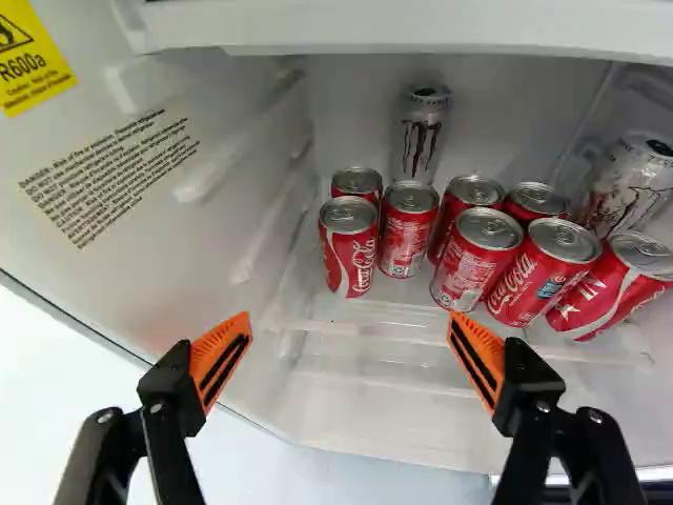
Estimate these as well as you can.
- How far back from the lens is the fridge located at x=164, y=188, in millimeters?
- Estimated at 136mm.
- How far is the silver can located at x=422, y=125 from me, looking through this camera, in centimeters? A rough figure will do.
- The camera is 30cm from the silver can located at x=422, y=125.
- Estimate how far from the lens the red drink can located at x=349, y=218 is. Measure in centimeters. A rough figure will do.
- It's 23cm away.
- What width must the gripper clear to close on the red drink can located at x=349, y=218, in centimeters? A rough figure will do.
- 5cm or so.
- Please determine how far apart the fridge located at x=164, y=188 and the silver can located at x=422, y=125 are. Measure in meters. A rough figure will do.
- They're about 0.28m apart.
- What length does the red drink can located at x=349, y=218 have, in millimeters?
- It's 109mm long.
